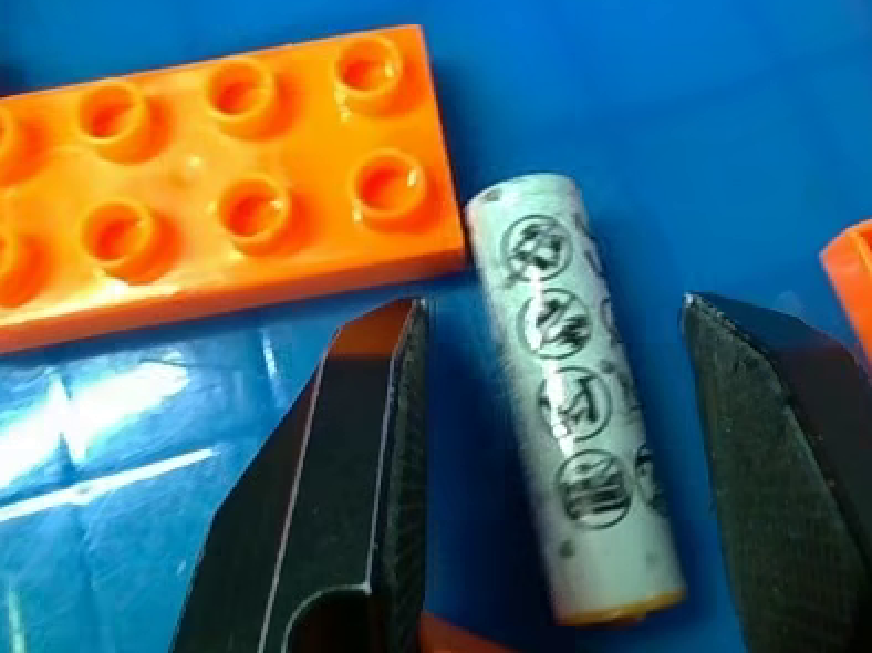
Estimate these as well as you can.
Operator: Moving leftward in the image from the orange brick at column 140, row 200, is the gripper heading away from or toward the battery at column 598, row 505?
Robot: away from
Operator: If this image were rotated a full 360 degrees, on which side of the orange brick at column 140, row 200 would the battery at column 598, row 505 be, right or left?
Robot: right
